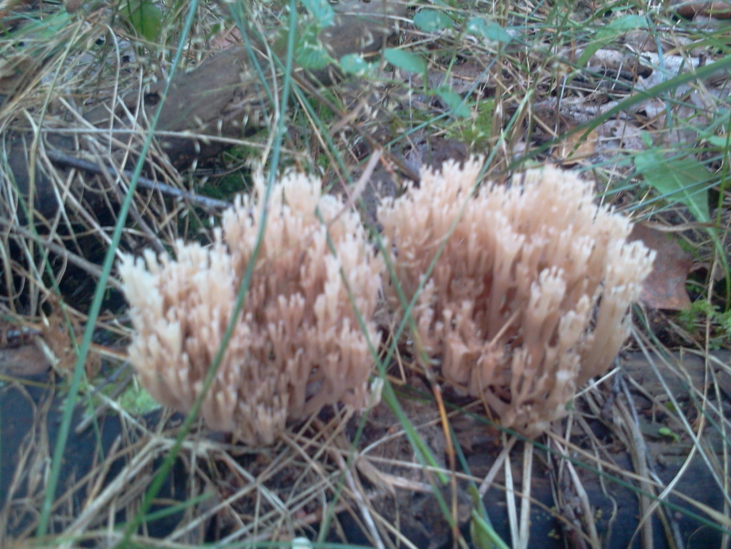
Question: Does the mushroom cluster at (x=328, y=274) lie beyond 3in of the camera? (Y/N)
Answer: Y

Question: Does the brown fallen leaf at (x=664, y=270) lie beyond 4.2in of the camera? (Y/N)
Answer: Y

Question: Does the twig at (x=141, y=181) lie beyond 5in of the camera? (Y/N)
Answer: Y

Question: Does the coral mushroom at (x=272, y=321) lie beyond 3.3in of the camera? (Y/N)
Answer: Y

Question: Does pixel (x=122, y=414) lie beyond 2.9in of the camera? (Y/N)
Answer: Y

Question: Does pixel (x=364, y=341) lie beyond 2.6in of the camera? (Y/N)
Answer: Y

